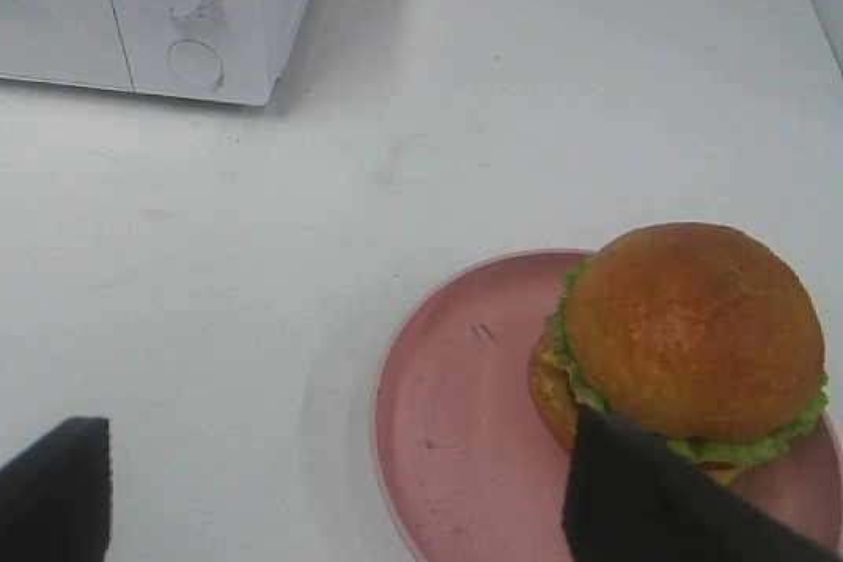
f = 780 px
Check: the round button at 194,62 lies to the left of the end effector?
yes
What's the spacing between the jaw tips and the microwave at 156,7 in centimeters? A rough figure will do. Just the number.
39
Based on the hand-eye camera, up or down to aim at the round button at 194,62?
up
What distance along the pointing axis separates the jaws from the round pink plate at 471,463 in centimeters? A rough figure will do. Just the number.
21
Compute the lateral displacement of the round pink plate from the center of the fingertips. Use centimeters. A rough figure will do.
7 right
